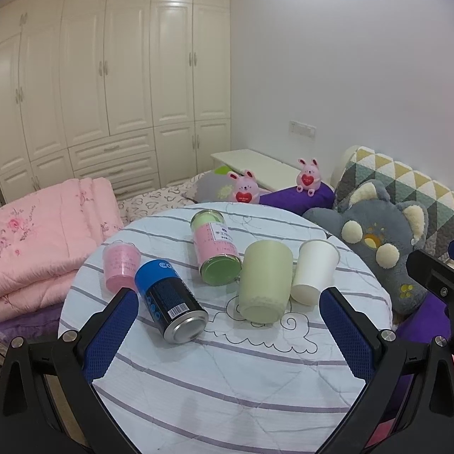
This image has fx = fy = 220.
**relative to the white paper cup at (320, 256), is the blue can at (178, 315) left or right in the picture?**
Left

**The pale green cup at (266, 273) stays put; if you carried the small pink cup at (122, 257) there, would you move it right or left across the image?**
Right

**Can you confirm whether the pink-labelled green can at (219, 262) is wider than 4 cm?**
Yes

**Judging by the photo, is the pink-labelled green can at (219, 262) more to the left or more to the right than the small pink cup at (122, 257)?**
Right

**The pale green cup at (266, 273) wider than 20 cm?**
No

